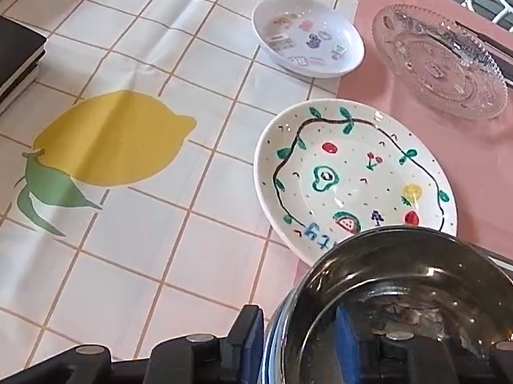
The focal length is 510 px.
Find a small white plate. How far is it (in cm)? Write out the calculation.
Pixel: (308, 38)
Edge pixels: (253, 11), (359, 64)
Apparent span = sqrt((359 - 253)^2 + (64 - 11)^2) = 119 px
Real span ≈ 9.9 cm
Distance from the camera = focal length * real span / apparent span = 510 * 9.9 / 119 = 42.4 cm
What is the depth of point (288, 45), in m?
0.402
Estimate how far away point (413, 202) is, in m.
0.354
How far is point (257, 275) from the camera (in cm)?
28.8
